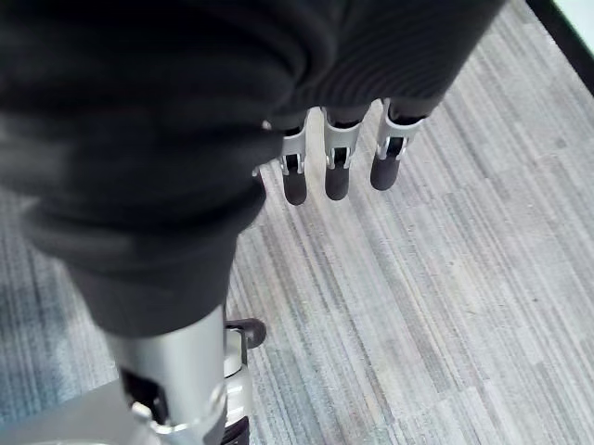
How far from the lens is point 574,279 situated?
0.51m

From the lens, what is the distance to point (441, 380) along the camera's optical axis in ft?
1.56

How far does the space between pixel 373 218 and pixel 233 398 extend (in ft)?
1.21

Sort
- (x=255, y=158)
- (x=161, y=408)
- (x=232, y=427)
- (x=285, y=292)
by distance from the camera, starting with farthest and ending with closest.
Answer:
(x=285, y=292), (x=232, y=427), (x=161, y=408), (x=255, y=158)

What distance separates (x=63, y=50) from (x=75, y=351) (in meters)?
0.55

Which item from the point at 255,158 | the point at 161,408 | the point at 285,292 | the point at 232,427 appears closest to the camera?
the point at 255,158

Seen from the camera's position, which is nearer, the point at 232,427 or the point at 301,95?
the point at 301,95

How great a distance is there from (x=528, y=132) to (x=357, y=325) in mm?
501

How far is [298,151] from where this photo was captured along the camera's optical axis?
153mm

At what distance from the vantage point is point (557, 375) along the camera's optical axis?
0.48m

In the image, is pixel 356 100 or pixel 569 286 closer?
pixel 356 100

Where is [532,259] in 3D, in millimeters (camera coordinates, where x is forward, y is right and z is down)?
(516, 438, 40)

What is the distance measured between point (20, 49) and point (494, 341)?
62.6 centimetres

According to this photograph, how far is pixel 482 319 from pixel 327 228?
0.986 feet

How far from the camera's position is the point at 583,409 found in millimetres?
478

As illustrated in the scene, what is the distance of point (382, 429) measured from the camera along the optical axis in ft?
1.52

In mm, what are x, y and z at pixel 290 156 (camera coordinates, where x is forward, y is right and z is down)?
(156, 4, -43)

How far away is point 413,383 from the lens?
47.6 centimetres

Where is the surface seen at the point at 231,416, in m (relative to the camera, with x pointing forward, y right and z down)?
(0.342, -0.060, 0.210)

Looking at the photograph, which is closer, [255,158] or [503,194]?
[255,158]

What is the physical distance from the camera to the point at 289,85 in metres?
0.06

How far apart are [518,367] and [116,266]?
629 mm

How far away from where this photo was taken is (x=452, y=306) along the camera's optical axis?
1.641 feet
